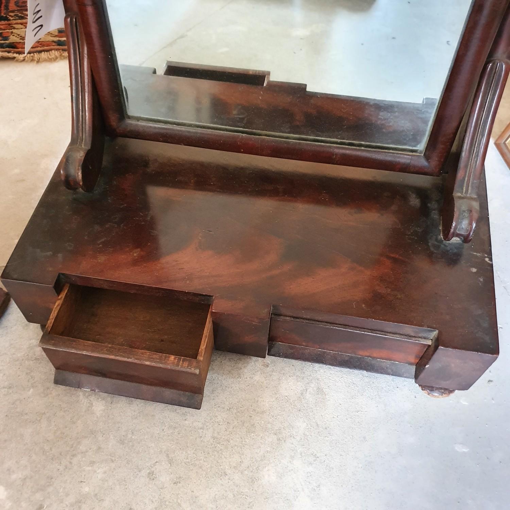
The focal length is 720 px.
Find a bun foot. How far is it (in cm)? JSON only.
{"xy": [436, 391], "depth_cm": 78.9}
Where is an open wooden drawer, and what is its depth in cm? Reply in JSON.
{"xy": [131, 342], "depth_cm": 77.6}
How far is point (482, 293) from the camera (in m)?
0.76
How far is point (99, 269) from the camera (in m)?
0.76
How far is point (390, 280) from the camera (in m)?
0.76
